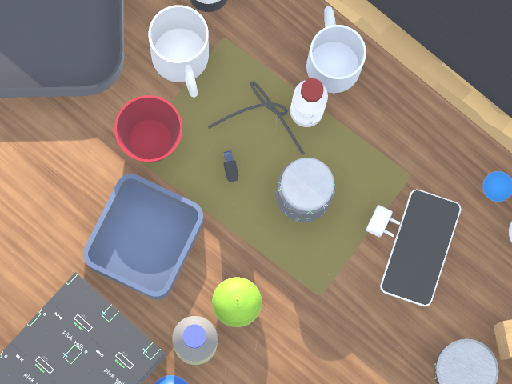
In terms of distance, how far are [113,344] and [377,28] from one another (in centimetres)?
128.7

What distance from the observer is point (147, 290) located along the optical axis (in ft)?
6.784

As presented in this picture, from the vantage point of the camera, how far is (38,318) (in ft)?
6.681

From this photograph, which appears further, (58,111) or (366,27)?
(366,27)

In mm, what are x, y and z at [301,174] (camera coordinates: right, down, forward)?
(61, -23, 2045)

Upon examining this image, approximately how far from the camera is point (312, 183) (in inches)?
80.46

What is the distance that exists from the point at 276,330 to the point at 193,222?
188 mm

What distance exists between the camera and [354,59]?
2170 millimetres

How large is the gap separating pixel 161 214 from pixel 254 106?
20.1cm

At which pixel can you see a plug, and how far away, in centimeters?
[380,222], 210.9 centimeters

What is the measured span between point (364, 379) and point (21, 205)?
1.747 feet

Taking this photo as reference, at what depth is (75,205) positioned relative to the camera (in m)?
2.126

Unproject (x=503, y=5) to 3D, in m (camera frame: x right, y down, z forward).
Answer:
(0.427, -0.322, 2.633)

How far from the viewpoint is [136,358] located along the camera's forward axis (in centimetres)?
203.1

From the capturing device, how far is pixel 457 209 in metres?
2.132

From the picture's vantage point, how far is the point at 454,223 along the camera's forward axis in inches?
83.79

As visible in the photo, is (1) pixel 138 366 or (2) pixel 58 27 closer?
(1) pixel 138 366

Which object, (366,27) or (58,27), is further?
(366,27)
